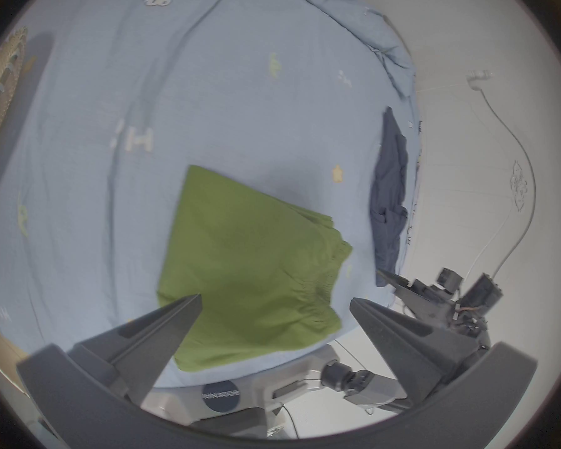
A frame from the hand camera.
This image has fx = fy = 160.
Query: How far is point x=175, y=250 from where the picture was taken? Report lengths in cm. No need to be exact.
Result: That's 17 cm.
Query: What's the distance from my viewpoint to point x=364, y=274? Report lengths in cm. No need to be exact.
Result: The camera is 46 cm from point x=364, y=274.
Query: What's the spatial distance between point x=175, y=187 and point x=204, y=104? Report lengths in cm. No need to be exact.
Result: 11 cm or so.
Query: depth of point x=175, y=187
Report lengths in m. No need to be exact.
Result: 0.16 m, roughly.
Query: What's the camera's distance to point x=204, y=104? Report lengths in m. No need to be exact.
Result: Approximately 0.16 m.
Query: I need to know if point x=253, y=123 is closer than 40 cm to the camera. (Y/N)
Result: Y
